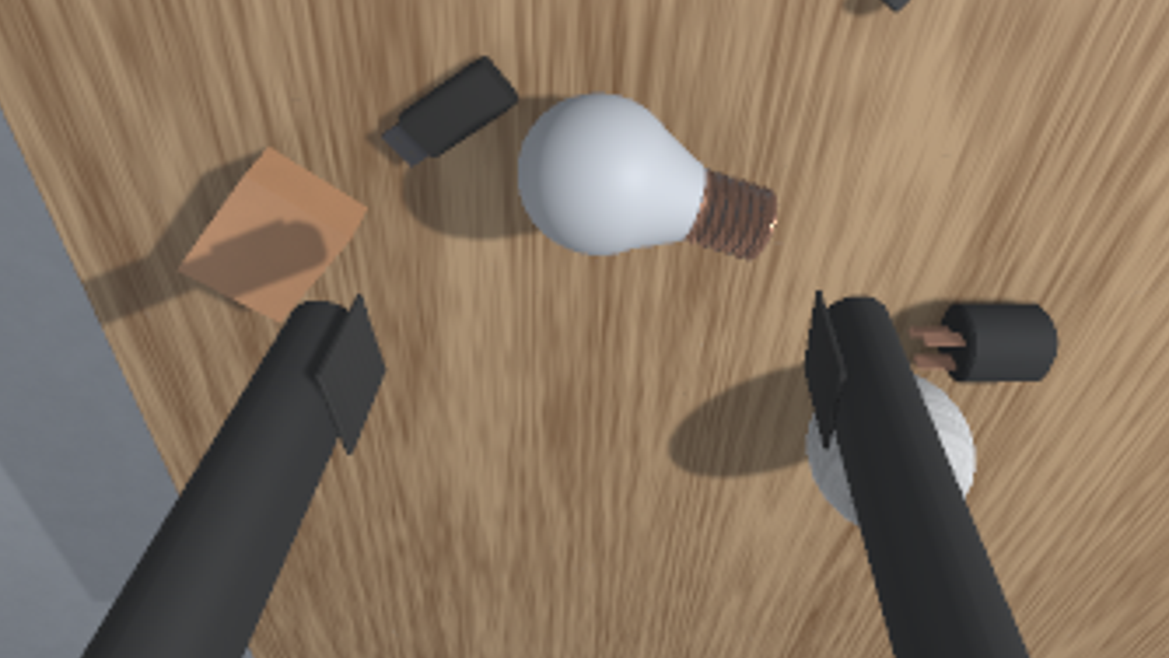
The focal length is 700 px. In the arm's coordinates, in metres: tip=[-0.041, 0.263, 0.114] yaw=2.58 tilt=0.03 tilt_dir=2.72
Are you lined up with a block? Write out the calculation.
Block: pixel (274, 236)
Spot straight below the gripper: (607, 49)
Offset right in the image ≈ -0.114 m
Offset up in the image ≈ -0.056 m
Image right, in the arm's axes = (cos(yaw), sin(yaw)) = (cos(2.58), sin(2.58)) = (-0.846, 0.533)
Image up, in the arm's axes = (-sin(yaw), cos(yaw)) = (-0.533, -0.846)
Move = offset right × image right + offset up × image up = -0.114 × (-0.846, 0.533) + (-0.056) × (-0.533, -0.846) = (0.126, -0.013) m
Target = tip + move = (-0.041, 0.263) + (0.126, -0.013) = (0.085, 0.250) m
Length of the move = √(0.126² + (-0.013)²) = 0.127 m
Lined up (within 0.02 m)? 0.127 ≥ 0.02, so no
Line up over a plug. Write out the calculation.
Plug: pixel (453, 113)
Spot straight below the gripper: (607, 49)
Offset right in the image ≈ -0.050 m
Offset up in the image ≈ -0.017 m
Image right, in the arm's axes = (cos(yaw), sin(yaw)) = (cos(2.58), sin(2.58)) = (-0.846, 0.533)
Image up, in the arm's axes = (-sin(yaw), cos(yaw)) = (-0.533, -0.846)
Move = offset right × image right + offset up × image up = -0.050 × (-0.846, 0.533) + (-0.017) × (-0.533, -0.846) = (0.051, -0.012) m
Target = tip + move = (-0.041, 0.263) + (0.051, -0.012) = (0.010, 0.251) m
Length of the move = √(0.051² + (-0.012)²) = 0.052 m
Lined up to begin with (within 0.02 m)? 0.052 ≥ 0.02, so no
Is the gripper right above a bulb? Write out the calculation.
Bulb: pixel (631, 183)
Spot straight below the gripper: (607, 49)
Offset right in the image ≈ 0.007 m
Offset up in the image ≈ -0.022 m
Image right, in the arm's axes = (cos(yaw), sin(yaw)) = (cos(2.58), sin(2.58)) = (-0.846, 0.533)
Image up, in the arm's axes = (-sin(yaw), cos(yaw)) = (-0.533, -0.846)
Move = offset right × image right + offset up × image up = 0.007 × (-0.846, 0.533) + (-0.022) × (-0.533, -0.846) = (0.006, 0.022) m
Target = tip + move = (-0.041, 0.263) + (0.006, 0.022) = (-0.035, 0.285) m
Length of the move = √(0.006² + 0.022²) = 0.023 m
Lined up (within 0.02 m)? 0.023 ≥ 0.02, so no
